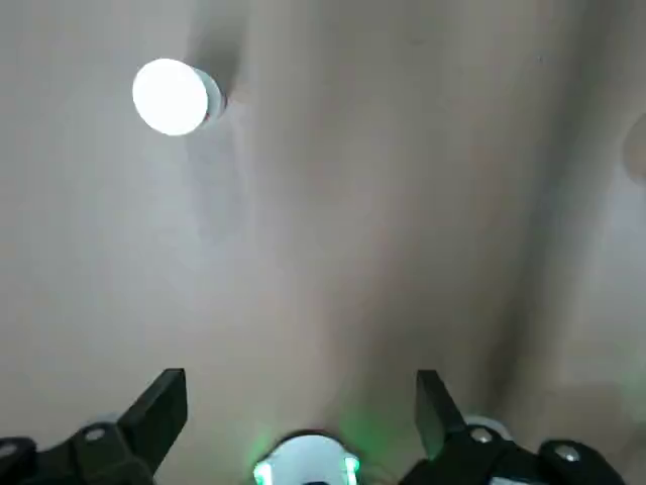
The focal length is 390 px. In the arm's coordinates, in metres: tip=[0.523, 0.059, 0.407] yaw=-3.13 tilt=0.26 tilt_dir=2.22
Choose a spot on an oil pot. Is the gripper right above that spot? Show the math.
Oil pot: pixel (173, 96)
Going straight down, the gripper lands at: (276, 187)
Gap right in the image ≈ -0.085 m
Gap up in the image ≈ 0.113 m
Image right, in the arm's axes = (cos(yaw), sin(yaw)) = (cos(-3.13), sin(-3.13)) = (-1.000, -0.012)
Image up, in the arm's axes = (-sin(yaw), cos(yaw)) = (0.012, -1.000)
Move = gap right × image right + gap up × image up = -0.085 × (-1.000, -0.012) + 0.113 × (0.012, -1.000) = (0.086, -0.112) m
Goal = tip + move = (0.523, 0.059) + (0.086, -0.112) = (0.609, -0.053) m
Distance to move = √(0.086² + (-0.112)²) = 0.141 m
Lined up (within 0.02 m)? 0.141 ≥ 0.02, so no
